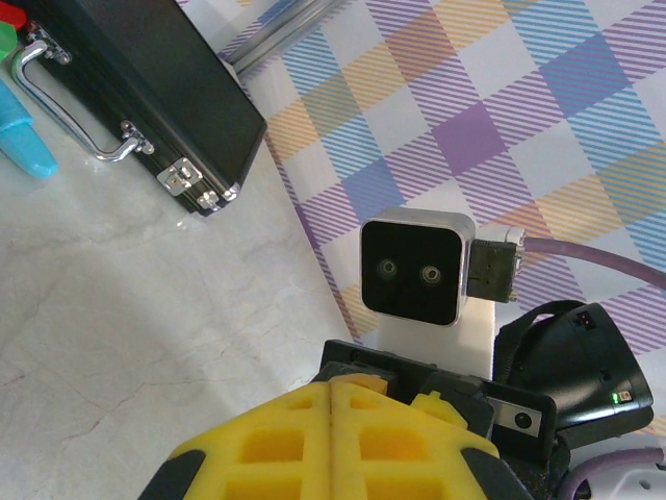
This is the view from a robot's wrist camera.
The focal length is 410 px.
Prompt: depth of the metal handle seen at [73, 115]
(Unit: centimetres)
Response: Roughly 35.7 cm from the viewpoint.

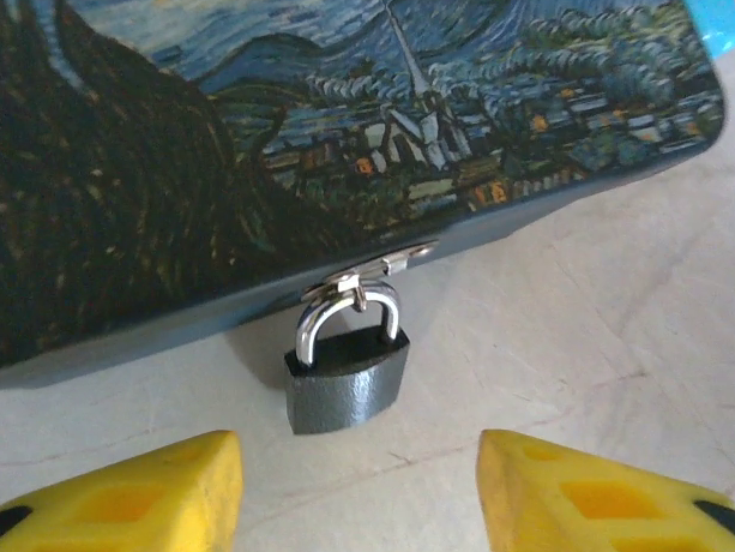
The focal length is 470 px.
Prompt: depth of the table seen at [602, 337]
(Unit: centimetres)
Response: Roughly 17.2 cm from the viewpoint.

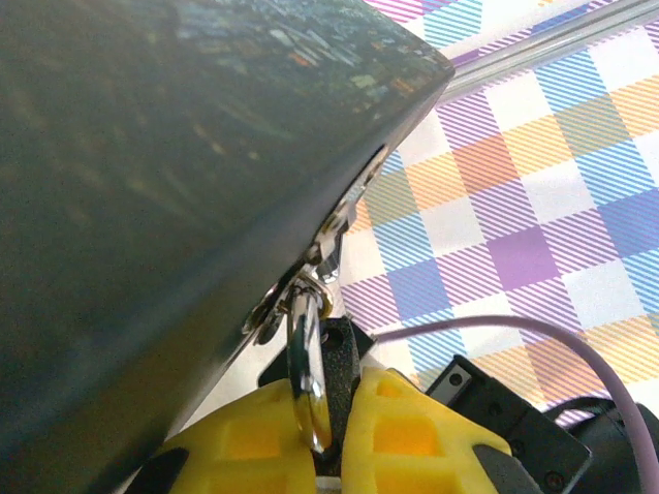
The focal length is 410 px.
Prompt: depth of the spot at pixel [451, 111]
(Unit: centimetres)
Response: Roughly 74.9 cm from the viewpoint.

